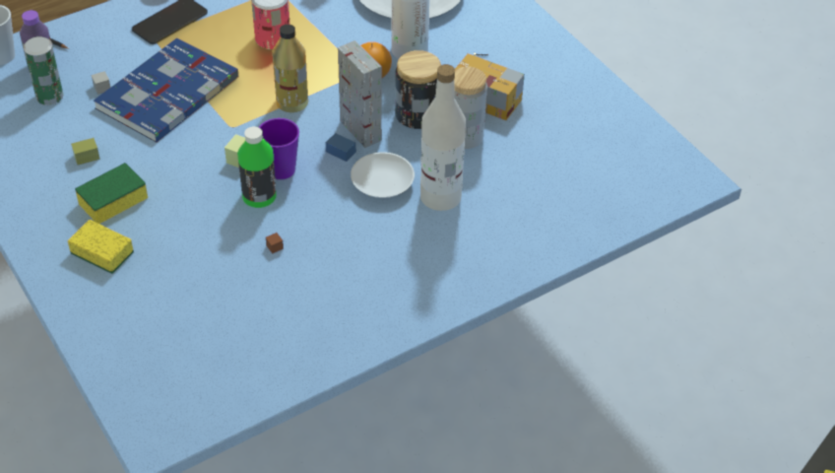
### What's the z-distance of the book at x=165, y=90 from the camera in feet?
around 8.7 ft

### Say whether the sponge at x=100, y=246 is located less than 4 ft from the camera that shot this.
no

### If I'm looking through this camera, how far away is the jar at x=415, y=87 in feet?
around 8.3 ft

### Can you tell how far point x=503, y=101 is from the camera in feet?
around 8.6 ft

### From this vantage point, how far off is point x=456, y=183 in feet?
around 8.0 ft

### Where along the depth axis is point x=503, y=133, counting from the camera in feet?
around 8.6 ft

